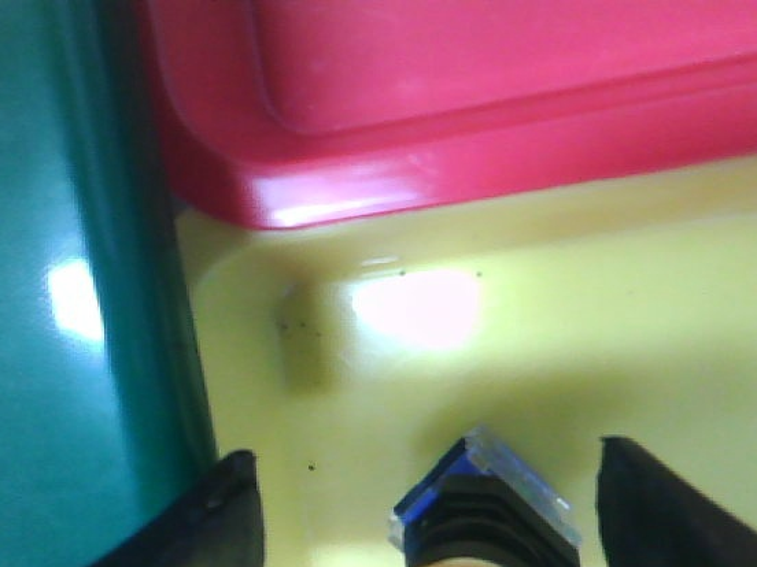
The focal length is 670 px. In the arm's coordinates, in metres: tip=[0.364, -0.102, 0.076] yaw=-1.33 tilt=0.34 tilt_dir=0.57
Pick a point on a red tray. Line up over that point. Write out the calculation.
Red tray: at (307, 112)
Spot straight below the gripper: (461, 434)
Offset right in the picture ≈ -0.038 m
Offset up in the picture ≈ 0.083 m
Picture right, in the arm's axes = (cos(yaw), sin(yaw)) = (cos(-1.33), sin(-1.33)) = (0.238, -0.971)
Picture up, in the arm's axes = (-sin(yaw), cos(yaw)) = (0.971, 0.238)
Move = offset right · picture right + offset up · picture up = -0.038 · (0.238, -0.971) + 0.083 · (0.971, 0.238) = (0.072, 0.057) m
New position = tip + move = (0.364, -0.102) + (0.072, 0.057) = (0.436, -0.045) m
Length of the move = √(0.072² + 0.057²) = 0.092 m
Lined up already (within 0.02 m)? 0.092 ≥ 0.02, so no
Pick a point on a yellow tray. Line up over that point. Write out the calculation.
Yellow tray: at (679, 311)
Spot straight below the gripper: (461, 434)
Offset right in the picture ≈ 0.054 m
Offset up in the picture ≈ 0.029 m
Picture right, in the arm's axes = (cos(yaw), sin(yaw)) = (cos(-1.33), sin(-1.33)) = (0.238, -0.971)
Picture up, in the arm's axes = (-sin(yaw), cos(yaw)) = (0.971, 0.238)
Move = offset right · picture right + offset up · picture up = 0.054 · (0.238, -0.971) + 0.029 · (0.971, 0.238) = (0.041, -0.046) m
New position = tip + move = (0.364, -0.102) + (0.041, -0.046) = (0.405, -0.148) m
Length of the move = √(0.041² + (-0.046)²) = 0.062 m
Lined up already (within 0.02 m)? 0.062 ≥ 0.02, so no
